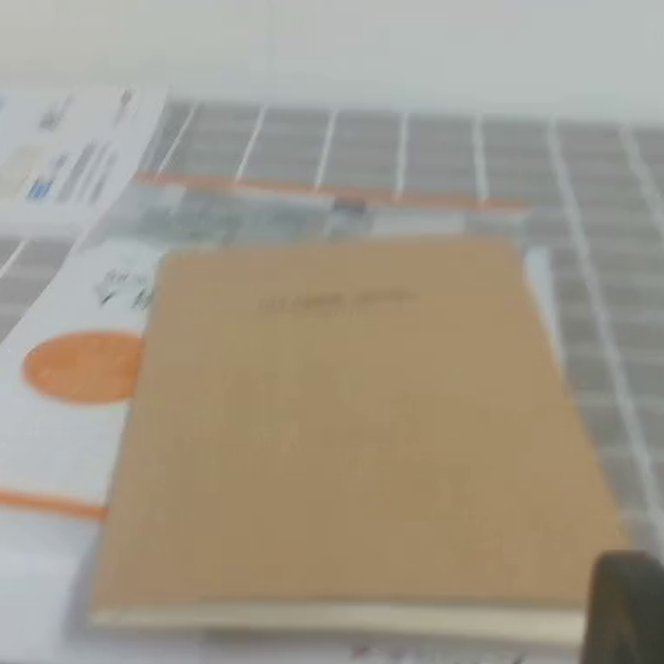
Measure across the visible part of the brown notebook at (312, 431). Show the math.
Actual size ≈ 14.7 cm
Edge pixels: (127, 424), (591, 444)
Size in pixels = sqrt((591 - 127)^2 + (444 - 424)^2) = 464 px
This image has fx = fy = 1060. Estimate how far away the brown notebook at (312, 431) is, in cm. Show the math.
Depth = focal length * actual size / size in pixels = 1060 * 14.7 / 464 = 33.6 cm
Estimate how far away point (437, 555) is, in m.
0.289
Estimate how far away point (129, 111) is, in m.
0.723
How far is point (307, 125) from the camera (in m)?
0.720
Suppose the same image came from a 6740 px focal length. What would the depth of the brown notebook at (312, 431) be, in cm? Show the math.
Depth = focal length * actual size / size in pixels = 6740 * 14.7 / 464 = 213.5 cm
